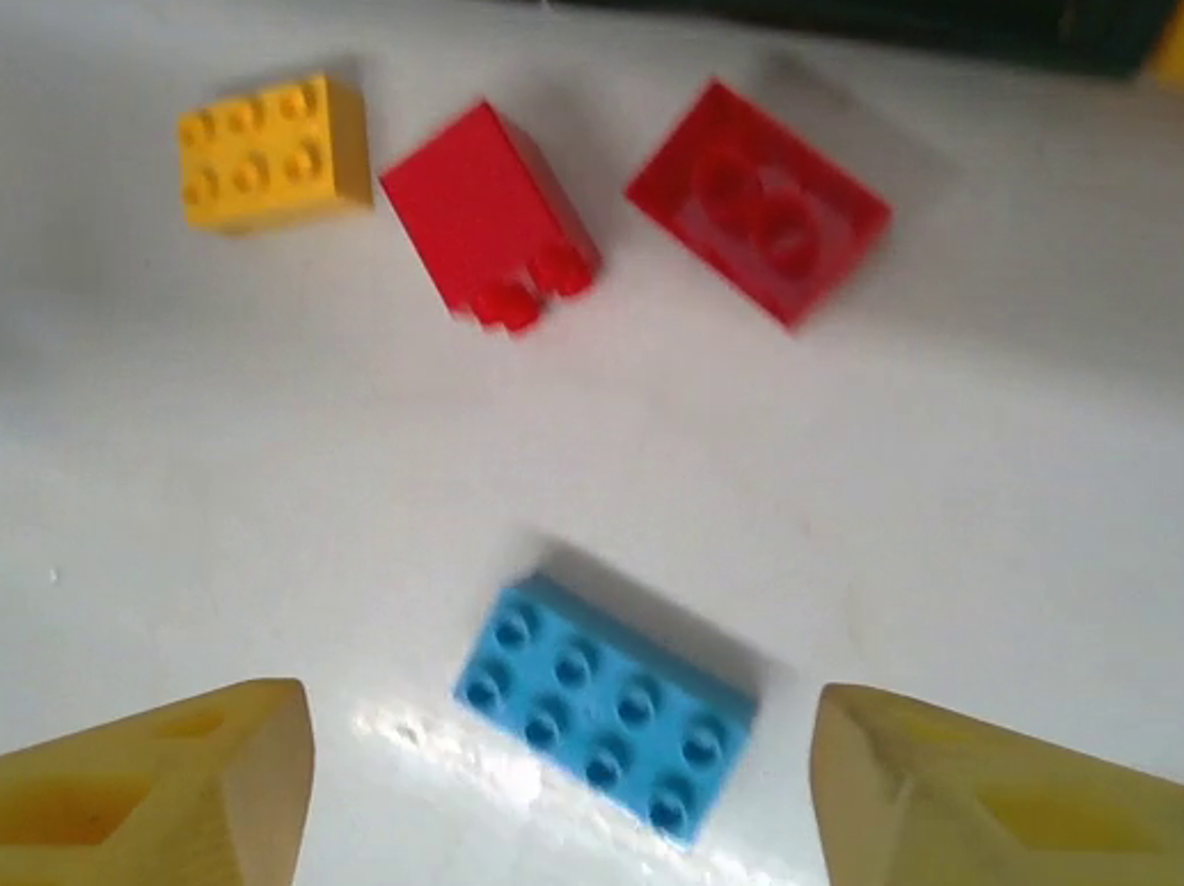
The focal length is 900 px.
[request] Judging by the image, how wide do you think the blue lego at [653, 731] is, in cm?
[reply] Around 3.3 cm, I'd say.
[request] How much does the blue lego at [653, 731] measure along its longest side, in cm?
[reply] Best guess, 6.1 cm.
